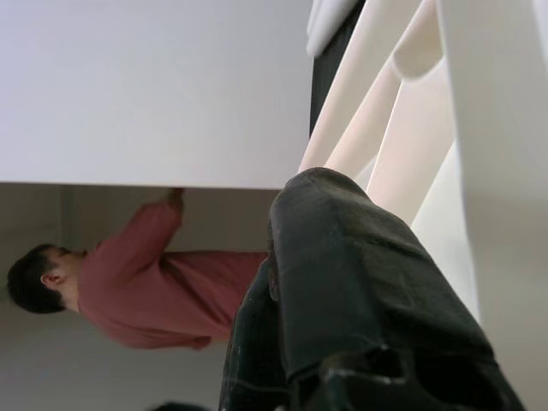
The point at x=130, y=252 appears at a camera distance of 0.990 m.
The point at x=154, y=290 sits 1.004 m from the camera.
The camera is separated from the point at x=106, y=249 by 1.005 m.
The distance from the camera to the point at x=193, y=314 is 1.015 m.
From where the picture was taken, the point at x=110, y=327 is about 1.010 m away.
